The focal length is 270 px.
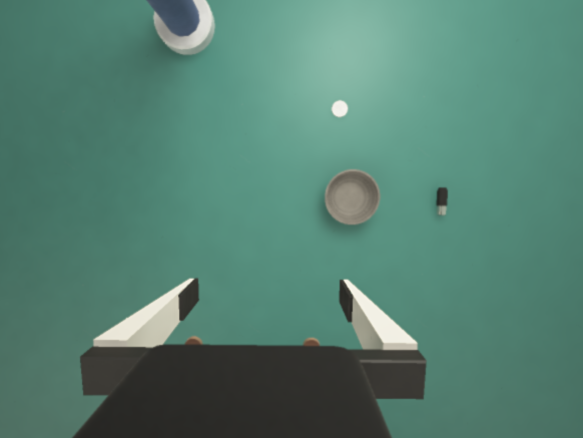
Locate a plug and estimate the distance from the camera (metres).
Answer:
[442,200], 0.451 metres

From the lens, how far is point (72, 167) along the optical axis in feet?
1.48

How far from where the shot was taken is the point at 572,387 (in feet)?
1.64

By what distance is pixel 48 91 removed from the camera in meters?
0.44

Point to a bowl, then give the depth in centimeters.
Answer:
[352,196], 45.7 centimeters

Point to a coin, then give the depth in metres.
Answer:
(340, 108), 0.444 metres

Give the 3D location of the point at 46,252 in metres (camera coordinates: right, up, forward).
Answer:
(-0.430, -0.058, 0.465)

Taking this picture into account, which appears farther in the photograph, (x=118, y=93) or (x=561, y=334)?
(x=561, y=334)

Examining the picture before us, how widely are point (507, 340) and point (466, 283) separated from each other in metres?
0.13

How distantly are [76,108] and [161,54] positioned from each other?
169mm

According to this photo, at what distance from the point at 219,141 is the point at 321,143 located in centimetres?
16.9

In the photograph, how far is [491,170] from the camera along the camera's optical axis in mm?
459

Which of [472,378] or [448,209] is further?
[472,378]

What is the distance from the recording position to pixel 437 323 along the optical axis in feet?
1.59

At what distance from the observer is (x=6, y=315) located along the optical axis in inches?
18.74

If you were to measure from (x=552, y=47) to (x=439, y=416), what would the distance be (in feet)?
2.16

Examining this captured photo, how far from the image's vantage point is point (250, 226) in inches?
18.27

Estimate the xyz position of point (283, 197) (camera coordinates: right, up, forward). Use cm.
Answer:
(-1.3, 3.6, 46.0)

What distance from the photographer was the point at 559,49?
0.44m
